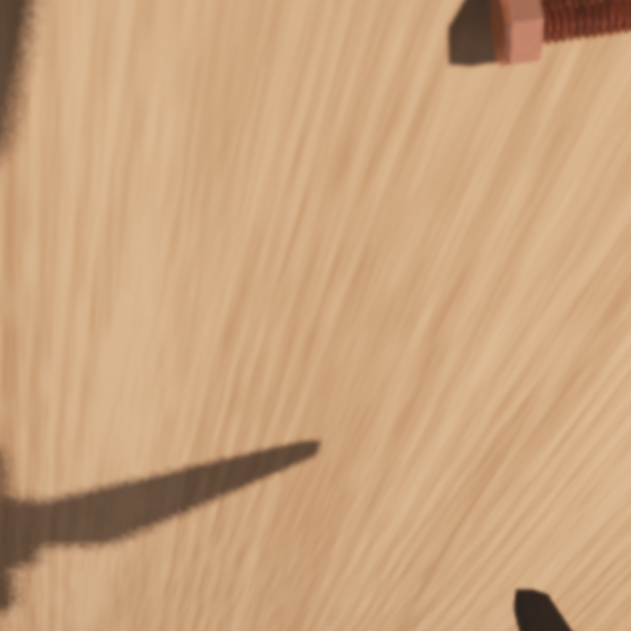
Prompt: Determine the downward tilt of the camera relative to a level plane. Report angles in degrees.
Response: 45 degrees.

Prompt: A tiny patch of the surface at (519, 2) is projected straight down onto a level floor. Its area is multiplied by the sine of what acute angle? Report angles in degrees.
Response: 30 degrees.

